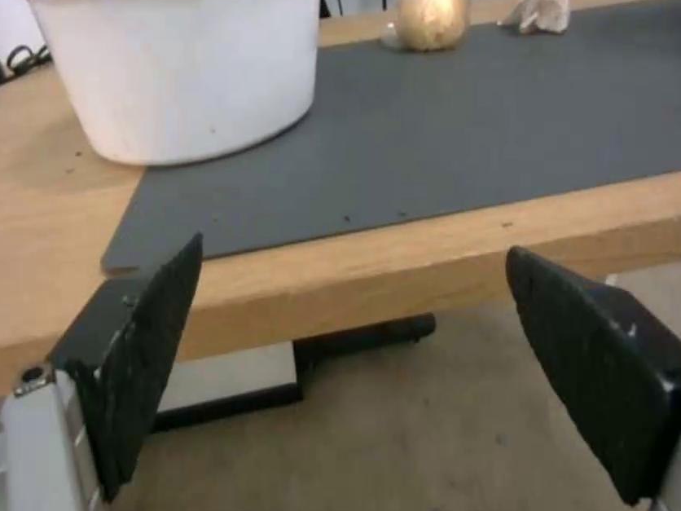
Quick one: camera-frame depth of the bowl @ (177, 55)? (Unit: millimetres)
approx. 237 mm
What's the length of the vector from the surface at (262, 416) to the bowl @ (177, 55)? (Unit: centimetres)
approx. 100.7 cm
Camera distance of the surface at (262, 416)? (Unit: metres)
approx. 1.134 m
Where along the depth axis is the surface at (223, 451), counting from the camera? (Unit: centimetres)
approx. 105.8 cm
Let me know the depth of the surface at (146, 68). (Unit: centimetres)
approx. 23.8 cm
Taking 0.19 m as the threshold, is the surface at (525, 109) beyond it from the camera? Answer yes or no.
yes
